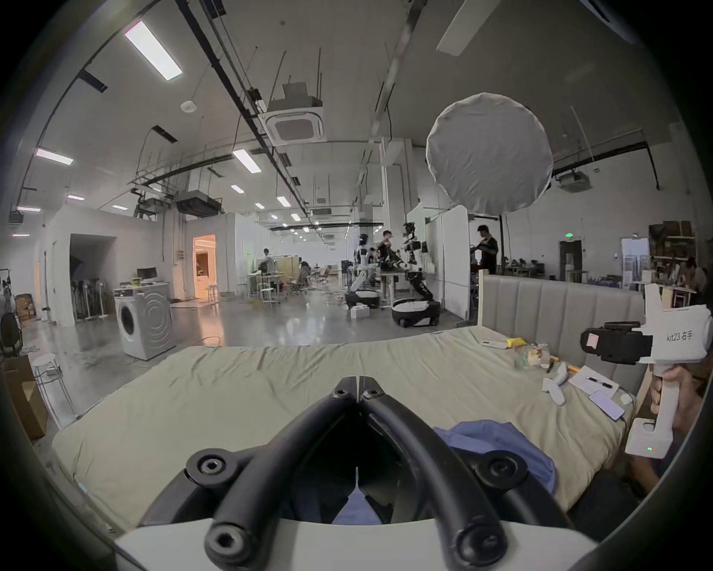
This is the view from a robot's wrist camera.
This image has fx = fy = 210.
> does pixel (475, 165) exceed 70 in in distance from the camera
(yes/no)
No.
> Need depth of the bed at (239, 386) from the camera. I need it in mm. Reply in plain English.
Relative to the camera, the bed at (239, 386) sits at a depth of 686 mm.
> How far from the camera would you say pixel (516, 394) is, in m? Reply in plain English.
Relative to the camera, pixel (516, 394) sits at a depth of 0.527 m.
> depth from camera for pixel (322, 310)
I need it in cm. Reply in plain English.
From the lens, pixel (322, 310) is about 440.1 cm away.
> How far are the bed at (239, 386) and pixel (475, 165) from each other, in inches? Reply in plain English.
The actual distance between the bed at (239, 386) and pixel (475, 165) is close to 67.0 in.
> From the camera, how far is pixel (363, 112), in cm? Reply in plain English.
Measured from the camera, pixel (363, 112) is 444.5 cm away.
